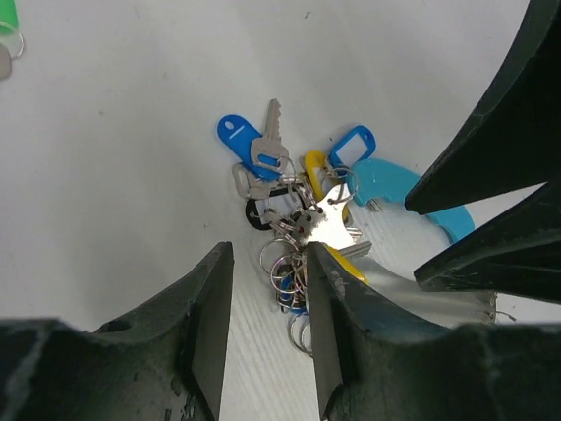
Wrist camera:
Q1. The spot at pixel 166,228 vs the spot at pixel 220,358: is the first one farther from the camera? Reply YES or NO.
A1. YES

Q2. Need depth of the spot at pixel 259,19 from the camera. I need it in inches. Write numbers in words.
A2. ten inches

Q3. how far is the spot at pixel 182,23 from the spot at pixel 166,228 in real life
I need it in inches. Write numbers in words.
A3. five inches

Q4. What's the range from the camera to the spot at pixel 169,74 (inches)? Write numbers in words.
A4. nine inches

Q5. For my depth test, please say which of the spot at pixel 182,23 and the spot at pixel 73,310 is the farther object.
A5. the spot at pixel 182,23

Q6. What is the depth value of the spot at pixel 465,296 (inches)? Write numbers in words.
A6. eleven inches

Q7. Work out how far the spot at pixel 465,296 is from the spot at pixel 259,19. I need it in inches. Write numbers in words.
A7. nine inches

